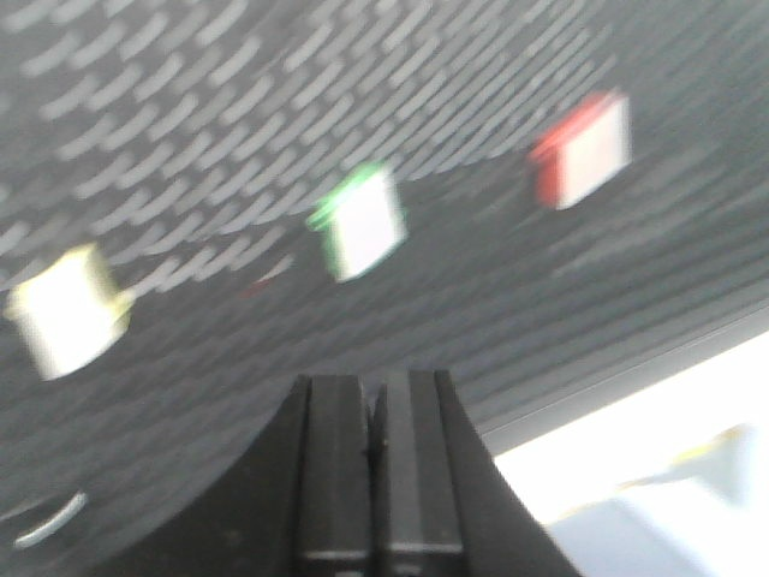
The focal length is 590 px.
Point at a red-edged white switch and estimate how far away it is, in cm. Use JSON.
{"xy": [584, 150], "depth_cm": 31.8}
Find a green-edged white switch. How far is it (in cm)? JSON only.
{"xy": [359, 224], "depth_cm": 28.3}
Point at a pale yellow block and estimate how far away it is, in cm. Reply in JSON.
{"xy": [66, 309], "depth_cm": 24.0}
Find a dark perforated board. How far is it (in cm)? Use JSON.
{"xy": [215, 146], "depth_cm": 24.8}
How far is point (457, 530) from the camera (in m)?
0.07
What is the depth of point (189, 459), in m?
0.29
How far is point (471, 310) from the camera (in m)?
0.33
